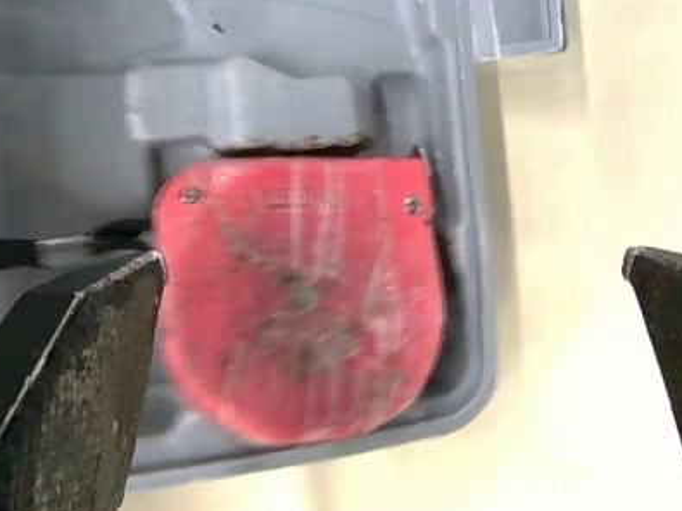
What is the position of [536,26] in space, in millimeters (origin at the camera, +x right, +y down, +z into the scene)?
(42, -50, 146)

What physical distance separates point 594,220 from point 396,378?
0.071 m

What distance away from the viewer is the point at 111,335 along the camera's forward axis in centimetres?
7.9

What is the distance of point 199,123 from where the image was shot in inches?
5.50

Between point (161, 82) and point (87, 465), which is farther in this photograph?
point (161, 82)

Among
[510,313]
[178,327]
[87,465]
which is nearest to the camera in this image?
[87,465]

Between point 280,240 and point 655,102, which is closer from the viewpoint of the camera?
point 280,240

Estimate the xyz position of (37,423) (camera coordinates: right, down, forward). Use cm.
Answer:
(-2.8, 1.5, 6.2)

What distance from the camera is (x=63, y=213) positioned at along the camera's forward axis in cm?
13.8

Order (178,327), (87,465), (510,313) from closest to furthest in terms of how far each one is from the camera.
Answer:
(87,465) → (178,327) → (510,313)

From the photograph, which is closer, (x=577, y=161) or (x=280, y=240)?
(x=280, y=240)

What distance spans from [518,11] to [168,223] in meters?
0.088

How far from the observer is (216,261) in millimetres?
133

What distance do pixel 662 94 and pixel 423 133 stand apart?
0.072 meters

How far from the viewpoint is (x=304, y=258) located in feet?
0.449

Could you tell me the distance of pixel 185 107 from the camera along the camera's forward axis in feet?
0.458

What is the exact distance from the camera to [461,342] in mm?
154

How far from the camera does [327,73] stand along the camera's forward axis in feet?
0.483

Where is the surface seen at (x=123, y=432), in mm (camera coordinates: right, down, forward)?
(-27, 22, 84)

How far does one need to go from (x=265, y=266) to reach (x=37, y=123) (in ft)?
0.181

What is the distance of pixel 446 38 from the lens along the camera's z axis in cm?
14.6

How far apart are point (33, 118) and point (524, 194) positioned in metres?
0.113

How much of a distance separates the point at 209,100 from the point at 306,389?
0.204ft
